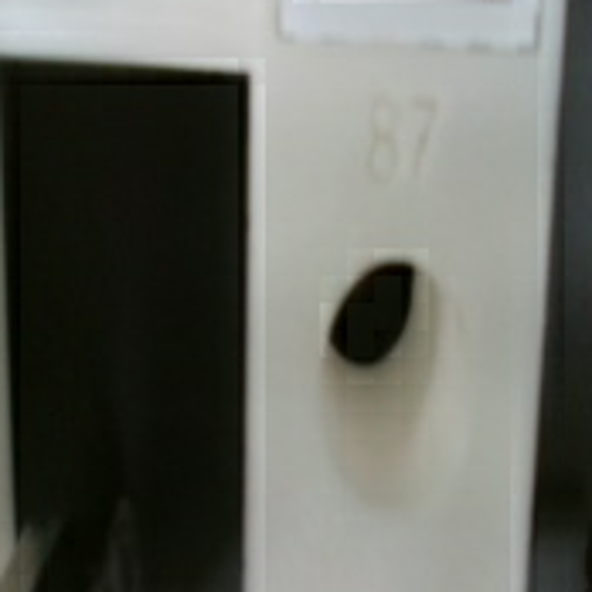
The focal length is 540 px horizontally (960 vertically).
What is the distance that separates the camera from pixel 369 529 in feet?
0.198

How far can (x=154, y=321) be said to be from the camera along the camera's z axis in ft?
0.286

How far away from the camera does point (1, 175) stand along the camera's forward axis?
0.277 ft

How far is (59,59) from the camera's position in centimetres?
8.2

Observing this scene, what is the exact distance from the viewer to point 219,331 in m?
0.087

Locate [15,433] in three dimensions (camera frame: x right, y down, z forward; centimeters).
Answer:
(-4.5, 1.2, 8.9)

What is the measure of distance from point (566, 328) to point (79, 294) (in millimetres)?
78

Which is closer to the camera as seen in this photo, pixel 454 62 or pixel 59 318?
pixel 454 62

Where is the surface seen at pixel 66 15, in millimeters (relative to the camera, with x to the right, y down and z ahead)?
(-28, -19, 66)

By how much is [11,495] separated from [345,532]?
0.059 m

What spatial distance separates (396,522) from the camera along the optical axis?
0.198 feet

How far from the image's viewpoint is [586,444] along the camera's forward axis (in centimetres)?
8.9

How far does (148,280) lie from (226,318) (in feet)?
0.041

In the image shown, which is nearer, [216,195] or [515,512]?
[515,512]

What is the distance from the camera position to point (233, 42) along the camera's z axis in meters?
0.065

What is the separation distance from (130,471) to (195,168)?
0.030 metres

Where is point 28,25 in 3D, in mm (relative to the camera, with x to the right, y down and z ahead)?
(-32, -19, 67)

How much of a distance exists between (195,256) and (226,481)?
2.2 cm

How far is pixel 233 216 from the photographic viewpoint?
0.085 meters

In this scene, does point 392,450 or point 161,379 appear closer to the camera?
point 392,450
